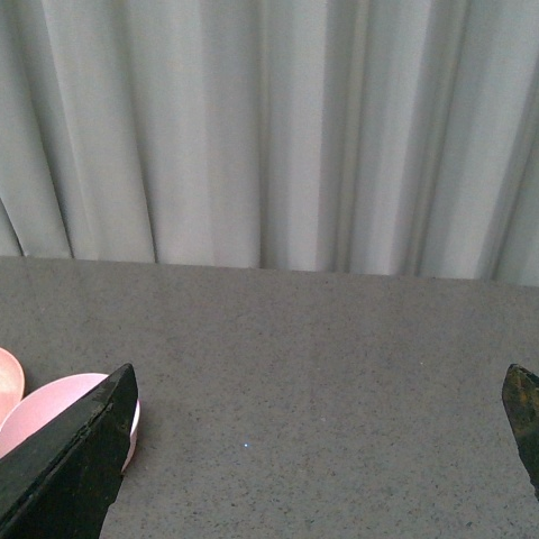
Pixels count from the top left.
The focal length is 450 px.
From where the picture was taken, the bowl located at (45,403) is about 43.6 cm away.
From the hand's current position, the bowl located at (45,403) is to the left.
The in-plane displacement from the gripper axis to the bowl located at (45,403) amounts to 23.4 cm to the left and 25.8 cm down.
